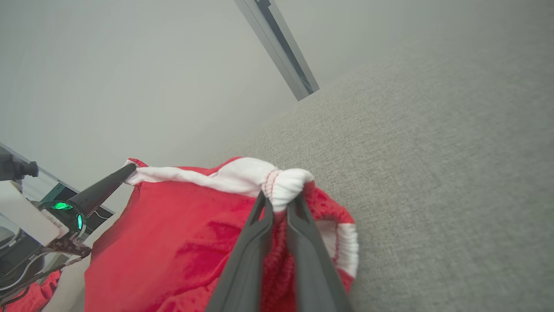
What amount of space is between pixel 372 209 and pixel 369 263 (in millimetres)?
28

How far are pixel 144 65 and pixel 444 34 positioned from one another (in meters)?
0.65

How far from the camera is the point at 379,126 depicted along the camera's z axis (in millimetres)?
151

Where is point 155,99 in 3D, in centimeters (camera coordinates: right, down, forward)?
(-35.7, -21.5, 62.5)

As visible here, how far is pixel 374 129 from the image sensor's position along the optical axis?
153mm

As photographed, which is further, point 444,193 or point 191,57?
point 191,57

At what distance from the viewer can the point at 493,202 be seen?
0.08 m

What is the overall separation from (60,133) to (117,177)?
704 mm

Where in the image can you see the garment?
(172, 242)

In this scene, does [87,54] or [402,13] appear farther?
[87,54]

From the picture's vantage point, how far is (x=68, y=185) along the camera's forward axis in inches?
33.64

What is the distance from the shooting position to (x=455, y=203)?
0.290 ft

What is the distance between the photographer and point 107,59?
0.56 meters

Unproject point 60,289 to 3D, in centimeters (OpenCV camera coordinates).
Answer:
(-36.9, 20.1, 34.5)

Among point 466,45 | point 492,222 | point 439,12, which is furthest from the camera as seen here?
point 439,12

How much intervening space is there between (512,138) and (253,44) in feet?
1.79

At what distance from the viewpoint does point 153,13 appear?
19.17 inches

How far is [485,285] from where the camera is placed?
2.60 inches
